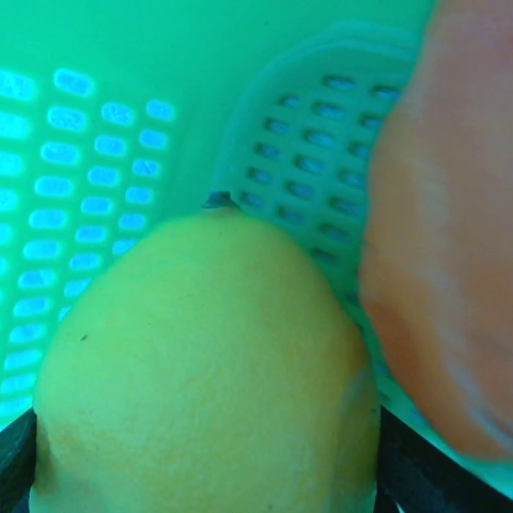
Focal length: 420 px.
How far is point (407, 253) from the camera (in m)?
0.091
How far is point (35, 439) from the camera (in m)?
0.075
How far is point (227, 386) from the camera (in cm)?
6.6
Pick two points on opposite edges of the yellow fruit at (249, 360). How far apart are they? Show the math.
True span ≈ 6.2 cm
Endpoints: (45, 360), (369, 360)
Span in pixels = 369 − 45 = 324 px
